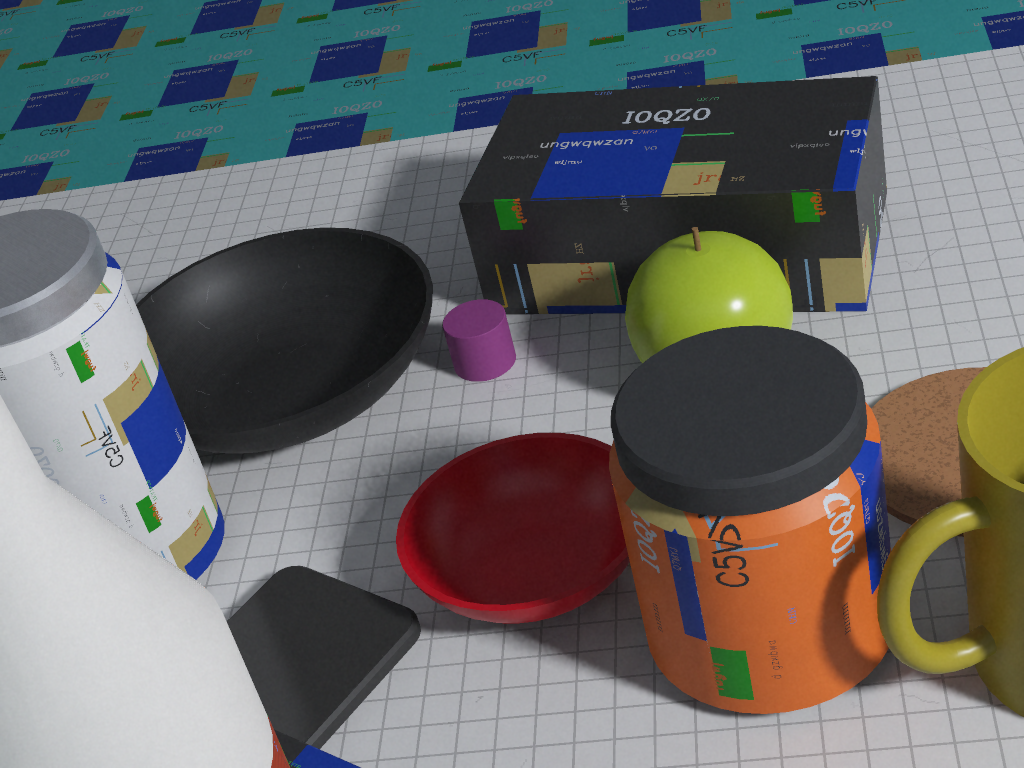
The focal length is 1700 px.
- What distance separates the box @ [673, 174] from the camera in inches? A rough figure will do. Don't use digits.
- Twenty-nine inches.
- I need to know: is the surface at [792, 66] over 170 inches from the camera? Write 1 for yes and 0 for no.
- 0
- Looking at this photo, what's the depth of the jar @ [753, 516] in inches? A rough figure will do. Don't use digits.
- Twenty inches.
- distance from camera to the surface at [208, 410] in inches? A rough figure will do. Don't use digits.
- Thirty inches.
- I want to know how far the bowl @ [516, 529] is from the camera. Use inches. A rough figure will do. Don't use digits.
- Twenty-six inches.
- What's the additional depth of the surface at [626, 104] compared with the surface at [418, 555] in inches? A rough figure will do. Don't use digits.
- Six inches.
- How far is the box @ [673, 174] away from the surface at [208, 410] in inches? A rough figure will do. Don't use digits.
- Nine inches.
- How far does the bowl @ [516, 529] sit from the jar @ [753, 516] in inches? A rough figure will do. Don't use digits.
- Six inches.
